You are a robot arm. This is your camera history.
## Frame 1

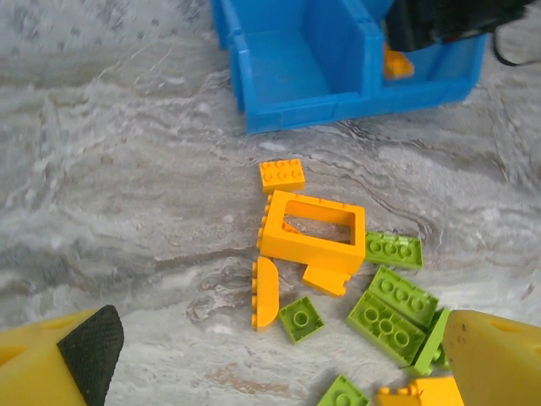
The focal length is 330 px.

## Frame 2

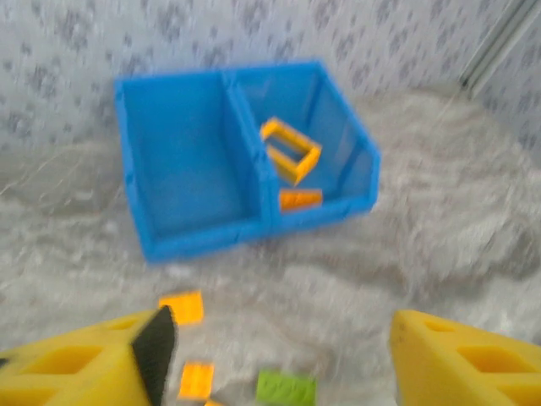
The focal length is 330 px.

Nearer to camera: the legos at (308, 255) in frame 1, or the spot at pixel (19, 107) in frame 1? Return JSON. {"answer": "legos at (308, 255) in frame 1"}
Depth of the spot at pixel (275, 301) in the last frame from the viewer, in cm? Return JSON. {"answer_cm": 41.5}
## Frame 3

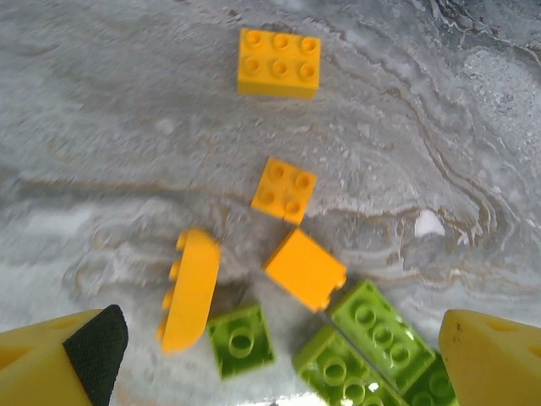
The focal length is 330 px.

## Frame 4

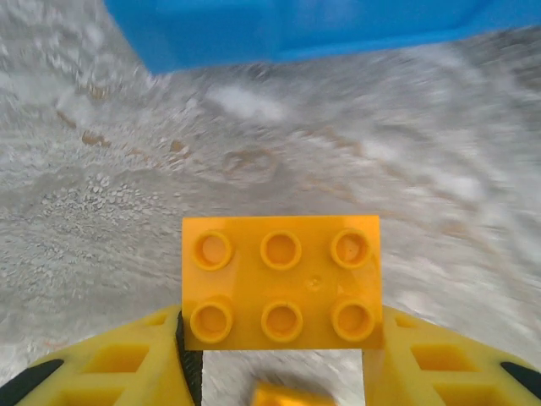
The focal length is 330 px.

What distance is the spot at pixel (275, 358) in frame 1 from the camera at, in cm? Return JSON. {"answer_cm": 29.7}
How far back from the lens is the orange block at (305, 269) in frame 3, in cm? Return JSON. {"answer_cm": 19.1}
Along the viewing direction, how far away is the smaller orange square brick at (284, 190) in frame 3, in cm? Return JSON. {"answer_cm": 19.8}
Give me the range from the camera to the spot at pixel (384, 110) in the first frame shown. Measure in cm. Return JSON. {"answer_cm": 42.5}
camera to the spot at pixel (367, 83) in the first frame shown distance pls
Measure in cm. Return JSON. {"answer_cm": 38.7}
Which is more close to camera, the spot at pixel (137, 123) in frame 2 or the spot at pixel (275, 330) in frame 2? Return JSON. {"answer": "spot at pixel (275, 330) in frame 2"}
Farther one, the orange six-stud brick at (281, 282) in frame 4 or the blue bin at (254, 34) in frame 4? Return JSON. {"answer": "blue bin"}
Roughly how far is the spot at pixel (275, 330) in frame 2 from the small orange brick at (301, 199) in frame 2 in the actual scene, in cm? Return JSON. {"answer_cm": 17.9}
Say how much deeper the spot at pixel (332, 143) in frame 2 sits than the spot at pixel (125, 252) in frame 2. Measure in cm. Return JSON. {"answer_cm": 9.1}
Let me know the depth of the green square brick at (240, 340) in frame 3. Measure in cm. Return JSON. {"answer_cm": 18.1}
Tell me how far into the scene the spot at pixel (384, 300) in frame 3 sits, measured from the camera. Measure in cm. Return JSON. {"answer_cm": 19.6}
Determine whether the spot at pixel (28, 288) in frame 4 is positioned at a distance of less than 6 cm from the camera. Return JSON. {"answer": false}
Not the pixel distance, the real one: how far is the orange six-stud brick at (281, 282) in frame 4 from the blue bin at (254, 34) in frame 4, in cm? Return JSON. {"answer_cm": 7.3}
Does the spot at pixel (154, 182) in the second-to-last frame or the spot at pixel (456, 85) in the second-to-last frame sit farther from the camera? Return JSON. {"answer": "spot at pixel (456, 85) in the second-to-last frame"}
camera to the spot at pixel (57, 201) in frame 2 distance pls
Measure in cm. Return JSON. {"answer_cm": 45.1}
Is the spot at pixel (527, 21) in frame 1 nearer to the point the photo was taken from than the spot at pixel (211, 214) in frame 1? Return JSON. {"answer": false}
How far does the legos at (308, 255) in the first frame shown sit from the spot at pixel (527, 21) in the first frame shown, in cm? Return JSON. {"answer_cm": 65.0}
